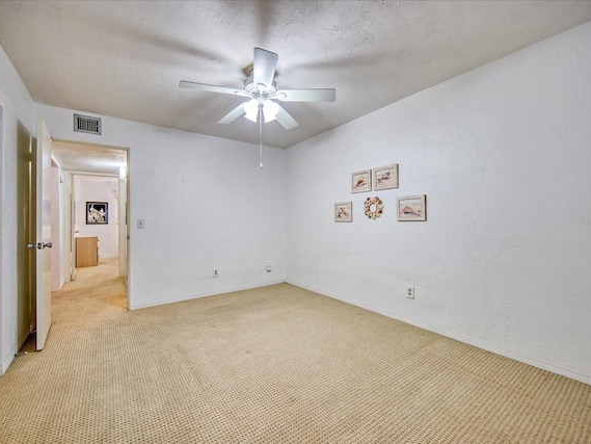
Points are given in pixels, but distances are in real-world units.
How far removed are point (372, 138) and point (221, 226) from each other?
2371 mm

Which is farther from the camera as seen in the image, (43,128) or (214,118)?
(214,118)

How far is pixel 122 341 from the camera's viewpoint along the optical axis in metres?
2.40

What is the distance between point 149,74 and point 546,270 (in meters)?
3.40

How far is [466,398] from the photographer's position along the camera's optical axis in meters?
1.69

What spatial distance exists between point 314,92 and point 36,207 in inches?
95.4

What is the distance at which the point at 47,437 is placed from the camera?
4.32 ft

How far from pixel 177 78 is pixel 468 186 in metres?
2.68

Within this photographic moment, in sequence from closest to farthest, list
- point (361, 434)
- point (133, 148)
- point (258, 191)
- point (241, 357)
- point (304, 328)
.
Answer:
1. point (361, 434)
2. point (241, 357)
3. point (304, 328)
4. point (133, 148)
5. point (258, 191)

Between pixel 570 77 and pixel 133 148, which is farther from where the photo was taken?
pixel 133 148

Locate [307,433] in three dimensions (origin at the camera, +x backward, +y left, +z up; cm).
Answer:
(-140, -6, -108)

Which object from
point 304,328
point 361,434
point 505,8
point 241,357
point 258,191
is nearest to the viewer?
point 361,434

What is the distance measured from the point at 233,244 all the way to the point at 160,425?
2.80 m

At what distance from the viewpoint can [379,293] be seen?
3.14 meters

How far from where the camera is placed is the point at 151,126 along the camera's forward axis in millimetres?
3394

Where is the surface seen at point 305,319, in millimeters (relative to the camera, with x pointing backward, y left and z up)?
(-2960, -107, -1056)

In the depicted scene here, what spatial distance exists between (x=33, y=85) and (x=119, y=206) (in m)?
2.90

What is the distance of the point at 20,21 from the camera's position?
1631 millimetres

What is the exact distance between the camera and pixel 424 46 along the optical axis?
6.51ft

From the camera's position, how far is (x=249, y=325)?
279 centimetres

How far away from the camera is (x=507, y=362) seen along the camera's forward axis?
2.10m

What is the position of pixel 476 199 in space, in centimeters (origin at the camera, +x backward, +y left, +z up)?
(-235, -152, 19)

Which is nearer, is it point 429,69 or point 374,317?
point 429,69
